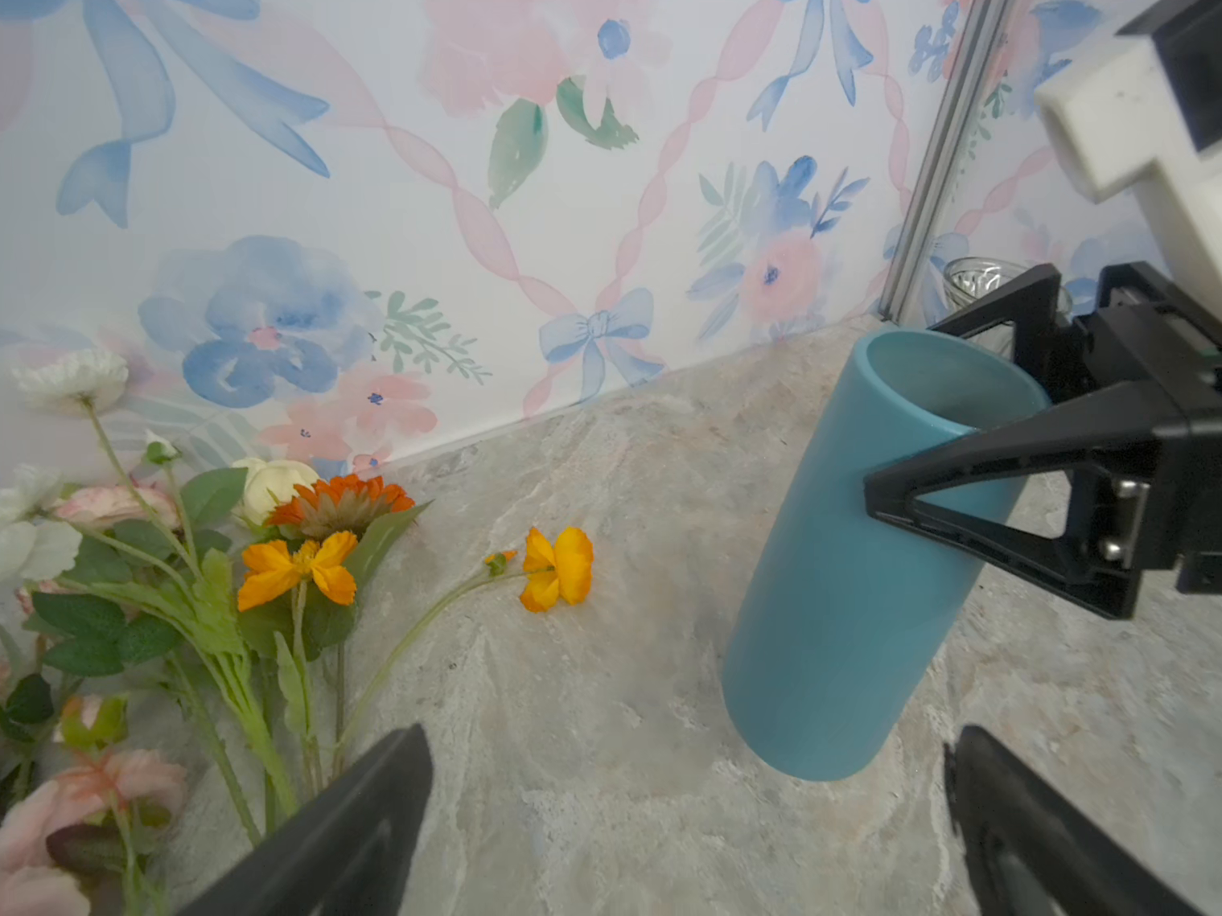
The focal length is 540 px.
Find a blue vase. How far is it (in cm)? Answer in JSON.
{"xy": [857, 592], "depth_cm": 21.2}
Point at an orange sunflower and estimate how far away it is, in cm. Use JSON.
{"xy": [337, 505], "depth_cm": 42.8}
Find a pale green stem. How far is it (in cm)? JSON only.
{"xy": [106, 445], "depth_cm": 43.3}
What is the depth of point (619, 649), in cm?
42.7
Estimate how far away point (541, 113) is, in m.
0.472
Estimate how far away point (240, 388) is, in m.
0.463
